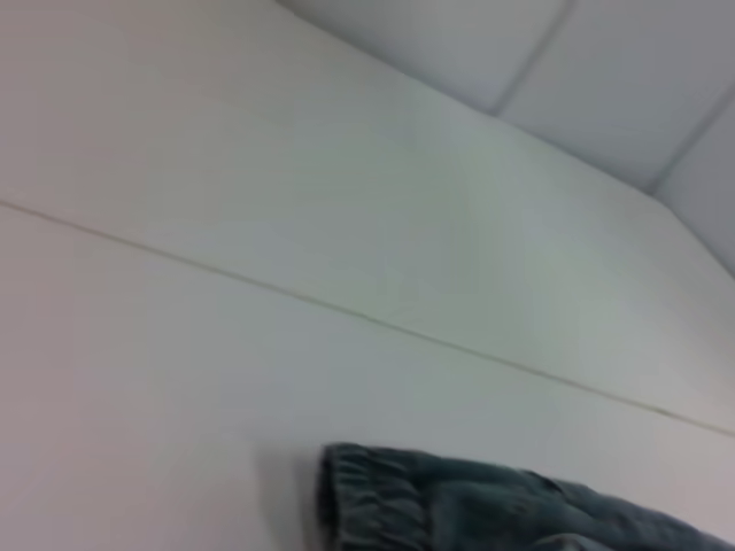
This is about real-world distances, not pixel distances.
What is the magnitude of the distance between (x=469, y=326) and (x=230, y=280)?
187 mm

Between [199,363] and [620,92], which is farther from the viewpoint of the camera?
[620,92]

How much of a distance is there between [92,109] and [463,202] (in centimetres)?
36.0

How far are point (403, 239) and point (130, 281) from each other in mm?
251

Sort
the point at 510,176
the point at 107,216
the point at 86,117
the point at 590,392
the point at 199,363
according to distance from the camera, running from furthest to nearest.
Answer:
the point at 510,176, the point at 590,392, the point at 86,117, the point at 107,216, the point at 199,363

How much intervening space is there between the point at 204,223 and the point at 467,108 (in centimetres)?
64.6

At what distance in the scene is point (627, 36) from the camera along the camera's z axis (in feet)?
3.323

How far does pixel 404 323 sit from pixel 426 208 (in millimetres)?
192

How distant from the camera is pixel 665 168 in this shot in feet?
3.890

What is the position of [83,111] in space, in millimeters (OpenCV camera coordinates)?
(-171, -103, 436)

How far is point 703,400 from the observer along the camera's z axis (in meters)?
0.625

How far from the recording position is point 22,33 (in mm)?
467

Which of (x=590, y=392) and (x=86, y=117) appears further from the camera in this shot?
(x=590, y=392)

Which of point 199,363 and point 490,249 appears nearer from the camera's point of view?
point 199,363

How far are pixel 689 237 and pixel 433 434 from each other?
885 millimetres

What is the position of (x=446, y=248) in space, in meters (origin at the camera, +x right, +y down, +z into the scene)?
(0.071, -0.025, 0.575)

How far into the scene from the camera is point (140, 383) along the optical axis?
0.300 m

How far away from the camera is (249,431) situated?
0.314m

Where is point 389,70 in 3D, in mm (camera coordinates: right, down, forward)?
(39, -268, 904)

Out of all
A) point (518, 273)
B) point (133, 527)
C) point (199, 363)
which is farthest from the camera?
point (518, 273)

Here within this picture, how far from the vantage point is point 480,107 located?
3.384 ft

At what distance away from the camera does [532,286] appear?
0.615m

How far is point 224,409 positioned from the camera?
0.315 m
